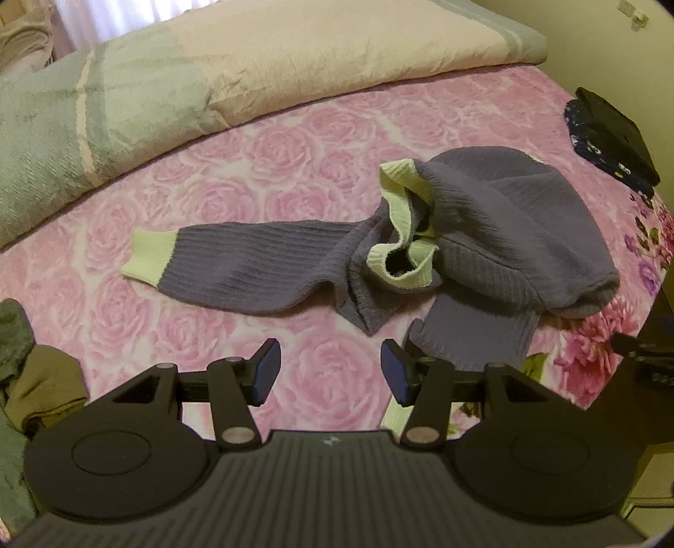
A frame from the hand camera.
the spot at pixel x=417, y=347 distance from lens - 33.8 centimetres.
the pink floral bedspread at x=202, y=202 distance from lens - 45.0 centimetres.
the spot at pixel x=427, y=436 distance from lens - 6.1 centimetres.
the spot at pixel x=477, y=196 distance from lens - 31.9 centimetres.
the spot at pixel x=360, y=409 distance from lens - 32.8 centimetres.
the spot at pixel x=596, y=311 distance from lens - 32.2 centimetres.
